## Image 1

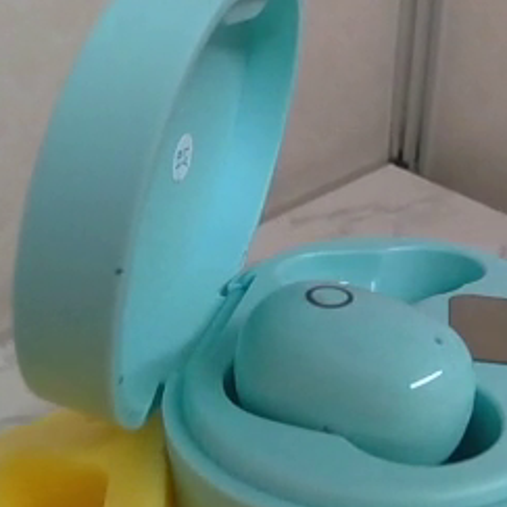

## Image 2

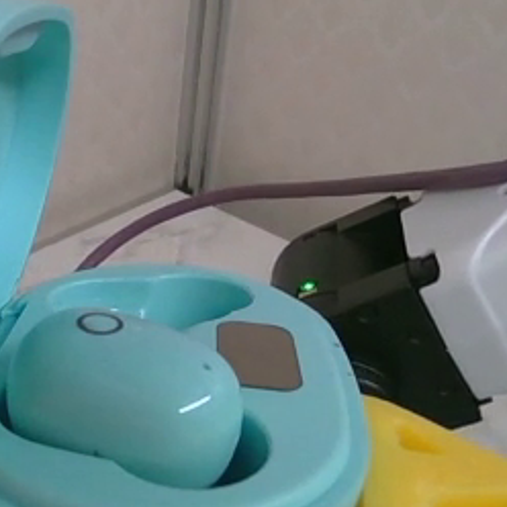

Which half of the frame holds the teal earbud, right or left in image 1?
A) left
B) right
B
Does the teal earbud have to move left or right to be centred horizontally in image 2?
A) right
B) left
A
